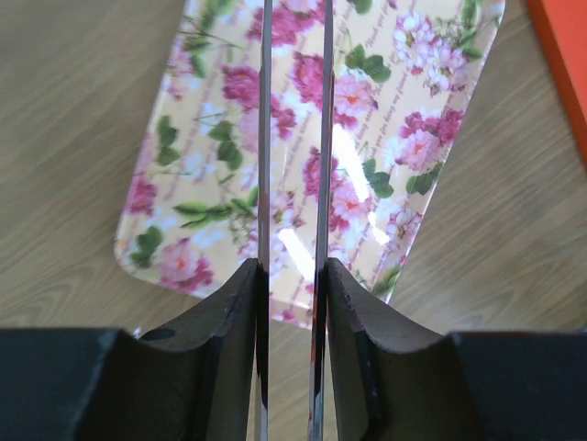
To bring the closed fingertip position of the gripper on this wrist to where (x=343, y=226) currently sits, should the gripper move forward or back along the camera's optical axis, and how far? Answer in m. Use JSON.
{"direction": "forward", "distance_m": 0.139}

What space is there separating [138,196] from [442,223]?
9.59 inches

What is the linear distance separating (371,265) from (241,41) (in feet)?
0.653

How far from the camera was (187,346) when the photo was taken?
61 mm

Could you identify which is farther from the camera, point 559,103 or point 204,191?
point 559,103

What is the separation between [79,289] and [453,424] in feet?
1.000

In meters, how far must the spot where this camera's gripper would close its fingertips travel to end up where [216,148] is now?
0.151

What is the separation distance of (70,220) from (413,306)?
28.6 centimetres

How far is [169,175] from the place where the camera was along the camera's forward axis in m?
0.268

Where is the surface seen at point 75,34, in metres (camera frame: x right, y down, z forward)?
(-0.155, -0.132, 0.249)

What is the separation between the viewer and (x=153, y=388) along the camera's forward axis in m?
0.049

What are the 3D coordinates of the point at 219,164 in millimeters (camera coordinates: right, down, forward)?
(-58, -44, 270)

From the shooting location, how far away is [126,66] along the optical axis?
0.255 metres

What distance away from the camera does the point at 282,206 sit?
0.919 ft

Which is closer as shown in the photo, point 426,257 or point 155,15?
point 155,15

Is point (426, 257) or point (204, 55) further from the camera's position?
point (426, 257)

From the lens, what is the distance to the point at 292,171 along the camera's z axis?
0.906ft

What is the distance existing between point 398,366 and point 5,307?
331 mm

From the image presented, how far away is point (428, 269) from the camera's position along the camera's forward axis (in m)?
0.308

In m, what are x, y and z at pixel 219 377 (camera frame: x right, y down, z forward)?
(-0.016, 0.031, 0.073)

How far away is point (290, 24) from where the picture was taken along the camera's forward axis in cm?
25.9

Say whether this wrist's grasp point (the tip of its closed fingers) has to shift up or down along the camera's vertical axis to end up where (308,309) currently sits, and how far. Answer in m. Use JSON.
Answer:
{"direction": "down", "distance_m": 0.053}

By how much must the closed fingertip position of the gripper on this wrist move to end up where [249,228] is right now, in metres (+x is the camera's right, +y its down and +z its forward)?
(-0.035, -0.014, 0.131)

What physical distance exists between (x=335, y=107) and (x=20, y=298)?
28.2 cm

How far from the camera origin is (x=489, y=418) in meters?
0.031
